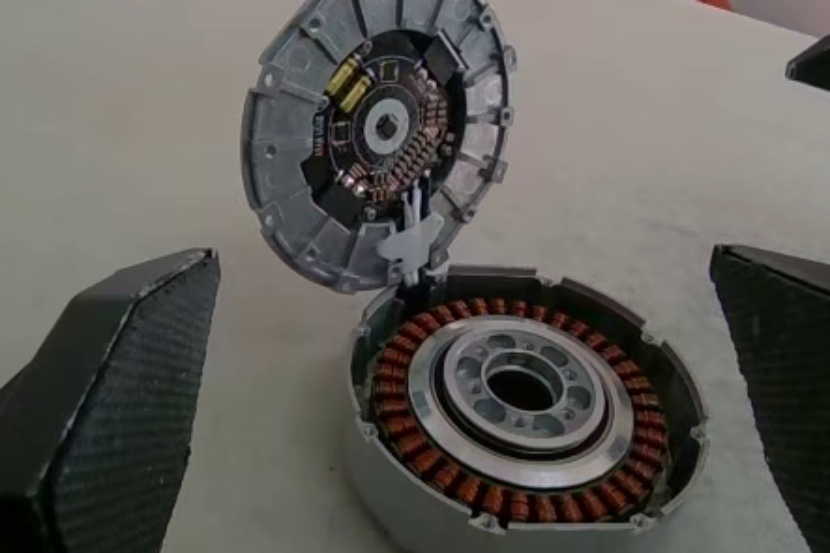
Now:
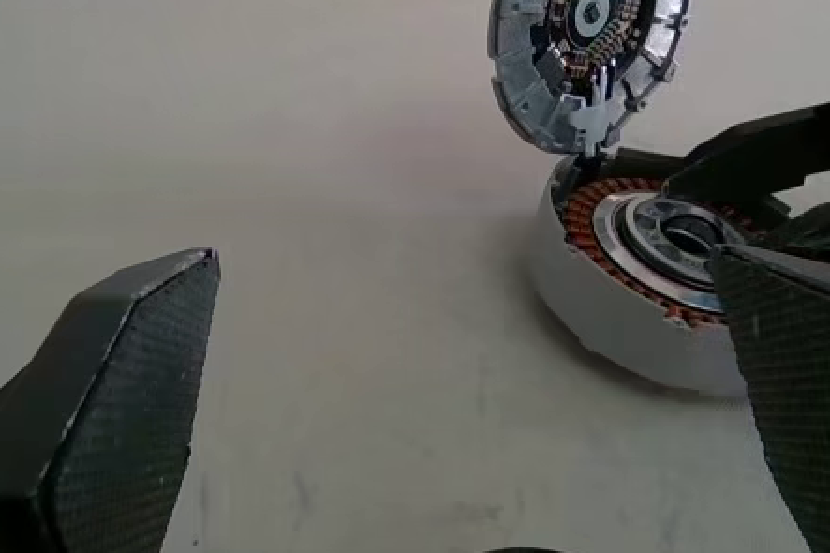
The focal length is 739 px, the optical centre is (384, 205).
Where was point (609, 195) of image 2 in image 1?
[438, 329]
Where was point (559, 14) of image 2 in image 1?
[342, 137]
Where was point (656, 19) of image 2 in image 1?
[470, 118]
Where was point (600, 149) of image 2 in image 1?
[425, 273]
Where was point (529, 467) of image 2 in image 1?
out of view
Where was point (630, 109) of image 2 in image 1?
[457, 221]
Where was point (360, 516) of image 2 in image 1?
out of view
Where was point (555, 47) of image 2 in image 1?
[345, 175]
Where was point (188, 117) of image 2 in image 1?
out of view
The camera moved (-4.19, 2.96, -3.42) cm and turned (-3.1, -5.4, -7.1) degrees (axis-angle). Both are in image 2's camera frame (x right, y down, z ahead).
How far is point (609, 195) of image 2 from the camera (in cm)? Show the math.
Same point in image 1: (438, 329)
Lens distortion: small
With the camera's turn undone = (438, 329) rotated by (3.1, 5.4, 7.1) degrees = (494, 299)
Parallax in x = 494 - 609 = -115 px
Pixels from centre = 494 - 384 = 110 px
Depth = (focal length × move right - pixels from centre × move ahead) / parallax = (739 × (-4.19) - 110 × (-3.42)) / (-115) = (-3096.41 - (-376.2)) / (-115) = -2720.21 / (-115) = 23.7 cm
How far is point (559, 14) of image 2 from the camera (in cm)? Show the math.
Same point in image 1: (342, 137)
Lens distortion: small
With the camera's turn undone = (342, 137) rotated by (3.1, 5.4, 7.1) degrees = (423, 96)
Parallax in x = 423 - 559 = -136 px
Pixels from centre = 423 - 384 = 39 px
Depth = (focal length × move right - pixels from centre × move ahead) / parallax = (739 × (-4.19) - 39 × (-3.42)) / (-136) = (-3096.41 - (-133.38)) / (-136) = -2963.03 / (-136) = 21.8 cm
